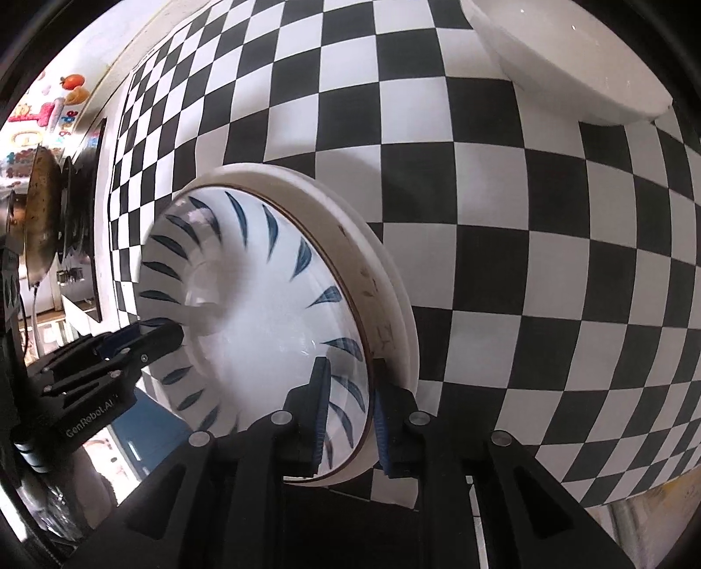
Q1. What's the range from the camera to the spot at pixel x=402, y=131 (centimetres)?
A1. 13.4 centimetres

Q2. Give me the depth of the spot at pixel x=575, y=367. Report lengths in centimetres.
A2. 12.3 centimetres

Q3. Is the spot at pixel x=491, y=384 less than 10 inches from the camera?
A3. Yes

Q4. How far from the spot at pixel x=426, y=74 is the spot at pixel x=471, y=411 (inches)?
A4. 8.5 inches

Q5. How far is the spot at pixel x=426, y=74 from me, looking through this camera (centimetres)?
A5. 11.8 centimetres

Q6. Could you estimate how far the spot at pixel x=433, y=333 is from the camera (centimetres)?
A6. 15.3 centimetres

